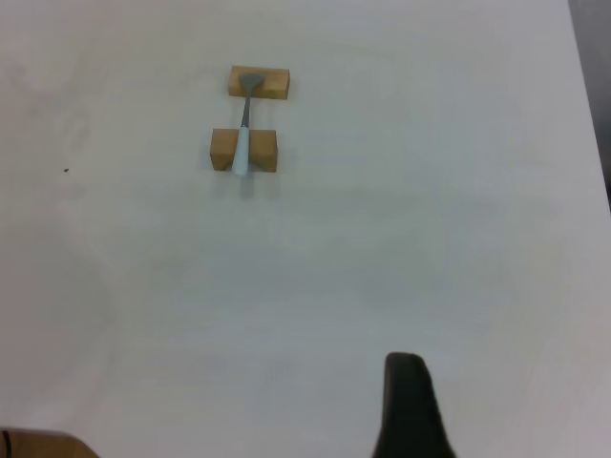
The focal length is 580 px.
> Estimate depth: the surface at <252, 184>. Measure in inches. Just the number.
21.4
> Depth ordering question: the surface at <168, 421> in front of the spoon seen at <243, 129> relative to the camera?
yes
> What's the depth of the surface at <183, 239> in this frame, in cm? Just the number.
51.6
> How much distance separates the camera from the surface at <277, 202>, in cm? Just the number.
53.6
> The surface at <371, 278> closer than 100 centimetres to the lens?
yes
